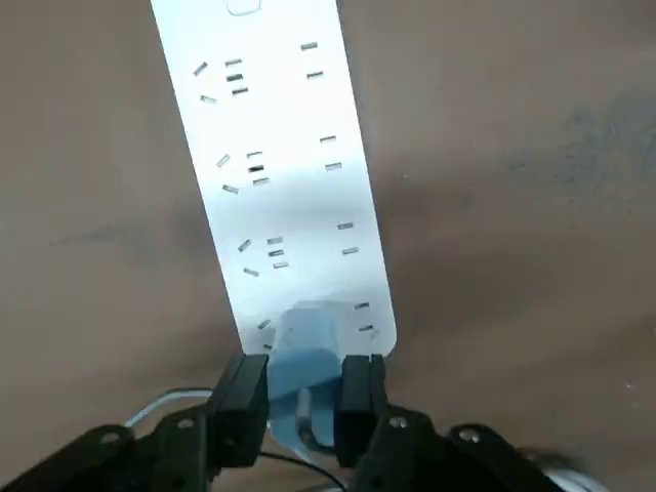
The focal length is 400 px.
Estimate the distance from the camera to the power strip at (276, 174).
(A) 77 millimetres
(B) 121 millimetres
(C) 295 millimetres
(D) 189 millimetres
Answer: (D)
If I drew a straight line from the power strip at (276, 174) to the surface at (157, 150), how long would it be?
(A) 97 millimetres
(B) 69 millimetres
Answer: (B)
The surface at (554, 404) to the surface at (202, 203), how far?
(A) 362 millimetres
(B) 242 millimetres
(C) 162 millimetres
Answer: (B)
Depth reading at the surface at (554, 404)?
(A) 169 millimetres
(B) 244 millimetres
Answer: (B)
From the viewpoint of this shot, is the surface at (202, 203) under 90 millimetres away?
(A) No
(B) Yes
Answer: (A)
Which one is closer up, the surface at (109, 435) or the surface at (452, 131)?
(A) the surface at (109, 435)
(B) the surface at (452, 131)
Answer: (A)
